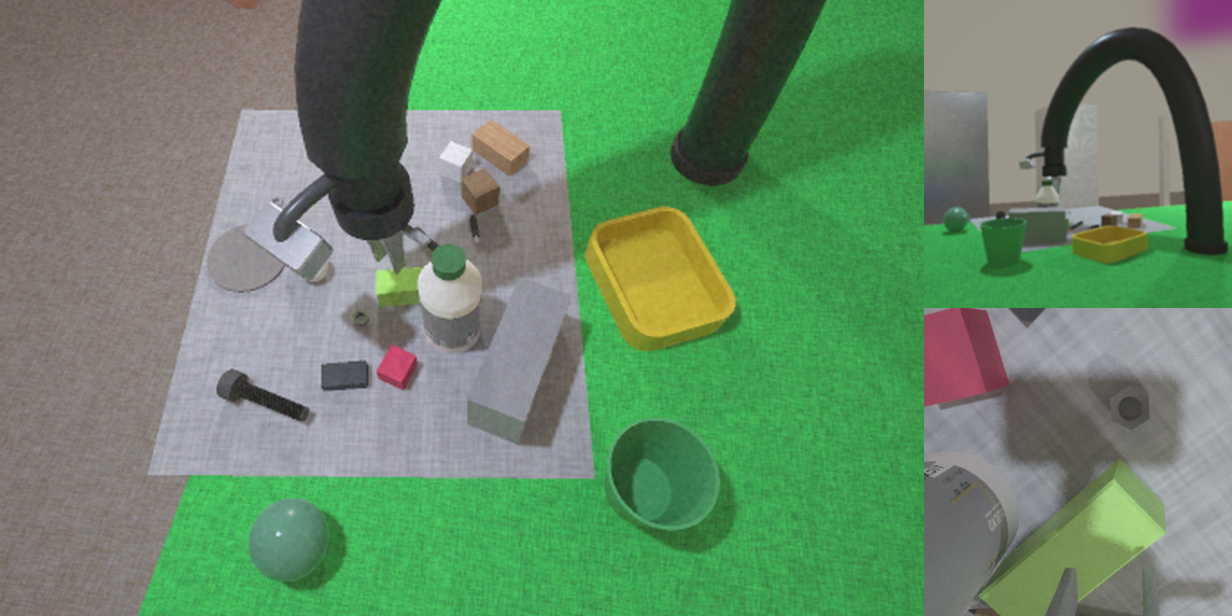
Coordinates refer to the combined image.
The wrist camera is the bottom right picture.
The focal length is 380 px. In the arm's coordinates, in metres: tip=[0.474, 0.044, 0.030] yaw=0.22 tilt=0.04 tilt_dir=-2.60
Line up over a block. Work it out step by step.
Block: pixel (1079, 543)
Where the gripper would land: (1117, 547)
Offset right in the image ≈ -0.016 m
Offset up in the image ≈ 0.002 m
Image right, in the arm's axes = (cos(yaw), sin(yaw)) = (cos(0.22), sin(0.22)) = (0.976, 0.218)
Image up, in the arm's axes = (-sin(yaw), cos(yaw)) = (-0.218, 0.976)
Move = offset right × image right + offset up × image up = -0.016 × (0.976, 0.218) + 0.002 × (-0.218, 0.976) = (-0.016, -0.002) m
Goal = tip + move = (0.474, 0.044) + (-0.016, -0.002) = (0.458, 0.042) m
Distance to move = √((-0.016)² + (-0.002)²) = 0.016 m
Lined up to begin with (within 0.02 m)? 0.016 < 0.02, so yes
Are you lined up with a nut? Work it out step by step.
Nut: pixel (1126, 419)
Where the gripper would land: (1117, 547)
Offset right in the image ≈ 0.002 m
Offset up in the image ≈ 0.048 m
Image right, in the arm's axes = (cos(yaw), sin(yaw)) = (cos(0.22), sin(0.22)) = (0.976, 0.218)
Image up, in the arm's axes = (-sin(yaw), cos(yaw)) = (-0.218, 0.976)
Move = offset right × image right + offset up × image up = 0.002 × (0.976, 0.218) + 0.048 × (-0.218, 0.976) = (-0.009, 0.047) m
Goal = tip + move = (0.474, 0.044) + (-0.009, 0.047) = (0.465, 0.091) m
Distance to move = √((-0.009)² + 0.047²) = 0.048 m
Lined up (within 0.02 m)? 0.048 ≥ 0.02, so no
